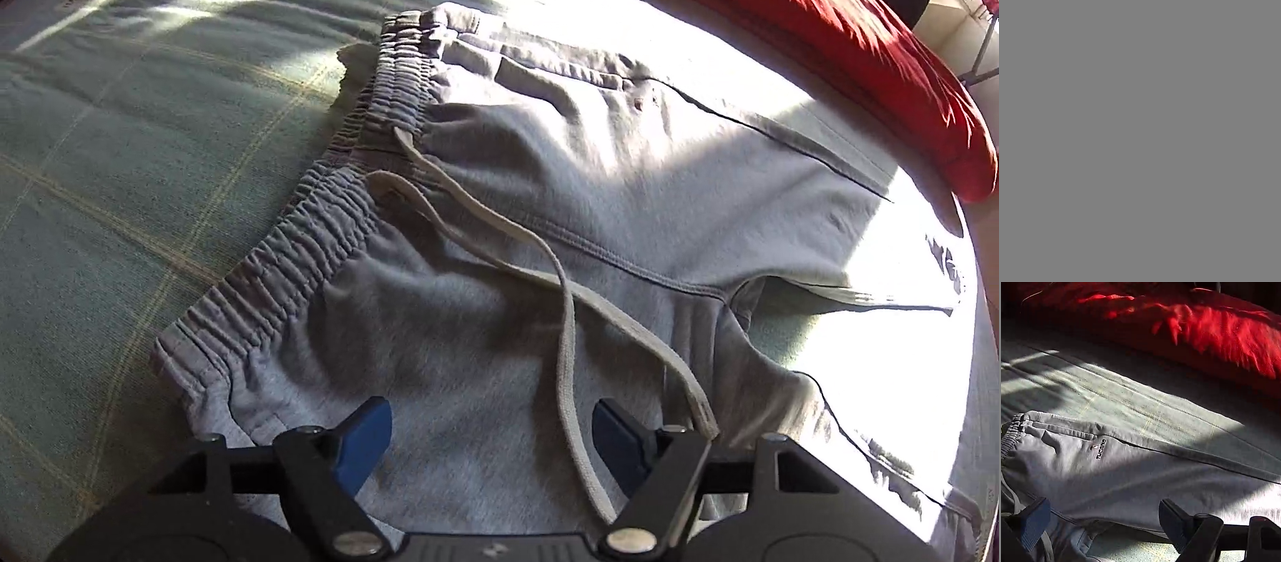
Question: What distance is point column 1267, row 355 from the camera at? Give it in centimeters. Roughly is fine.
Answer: 69 cm

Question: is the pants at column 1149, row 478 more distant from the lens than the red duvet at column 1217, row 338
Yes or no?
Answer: No

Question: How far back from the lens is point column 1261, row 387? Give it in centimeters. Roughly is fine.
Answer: 67 cm

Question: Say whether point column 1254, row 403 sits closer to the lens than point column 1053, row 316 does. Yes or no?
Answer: Yes

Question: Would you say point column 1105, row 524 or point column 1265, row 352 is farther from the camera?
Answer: Point column 1265, row 352

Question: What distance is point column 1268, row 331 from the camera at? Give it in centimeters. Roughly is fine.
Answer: 77 cm

